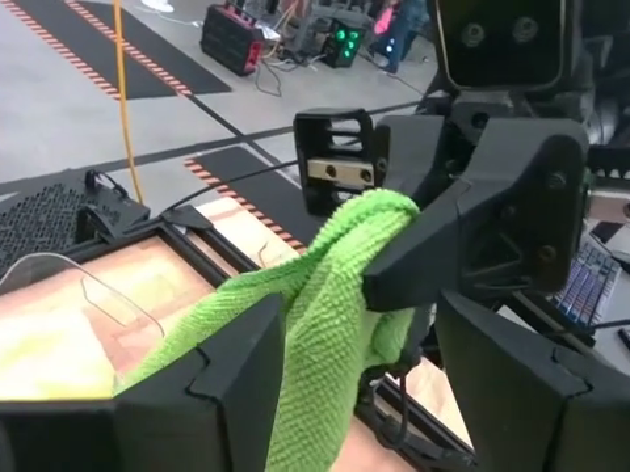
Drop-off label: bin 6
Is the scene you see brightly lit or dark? Brightly lit
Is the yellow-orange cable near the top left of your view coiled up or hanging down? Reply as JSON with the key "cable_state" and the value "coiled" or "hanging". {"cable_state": "hanging"}
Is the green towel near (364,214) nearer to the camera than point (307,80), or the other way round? green towel near (364,214)
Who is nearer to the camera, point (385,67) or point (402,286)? point (402,286)
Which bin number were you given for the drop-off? The drop-off is bin 6.
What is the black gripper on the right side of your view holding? A green towel
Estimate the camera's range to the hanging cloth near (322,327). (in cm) 10.9
